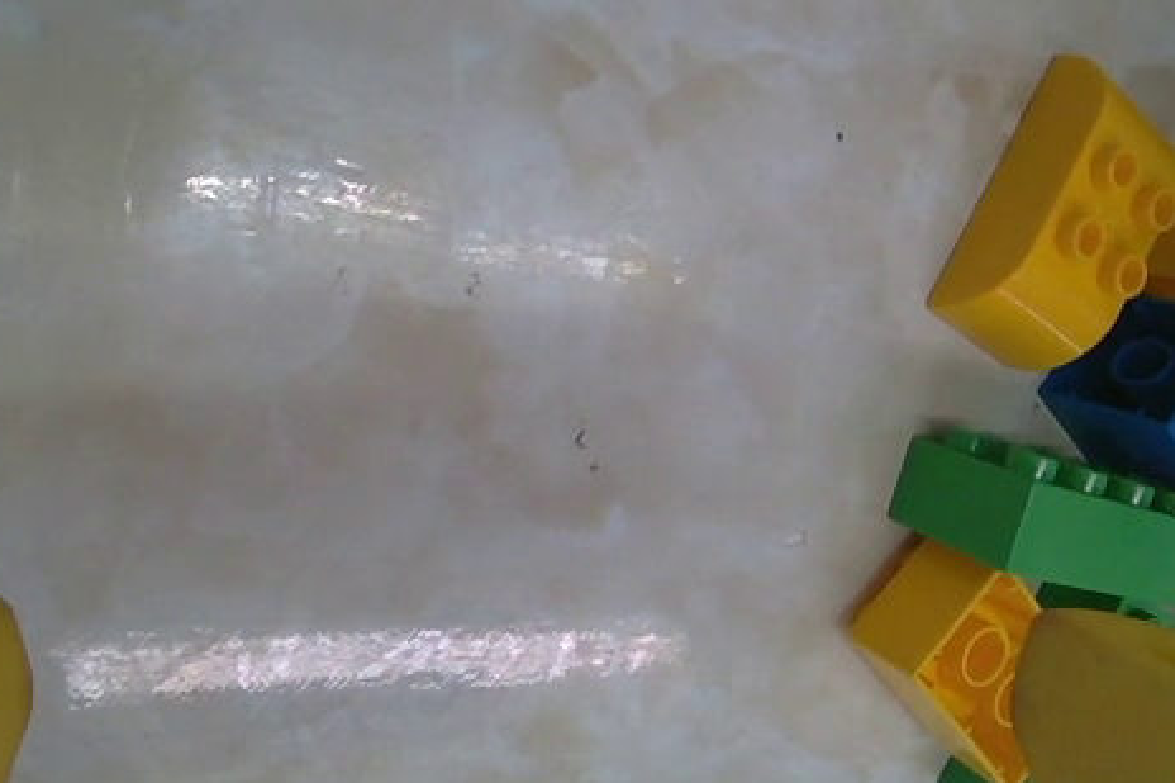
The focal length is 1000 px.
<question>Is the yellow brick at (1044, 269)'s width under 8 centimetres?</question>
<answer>yes</answer>
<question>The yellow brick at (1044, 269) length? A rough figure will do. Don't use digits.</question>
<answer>six centimetres</answer>
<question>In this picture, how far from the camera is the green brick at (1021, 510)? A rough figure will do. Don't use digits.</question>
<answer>nineteen centimetres</answer>
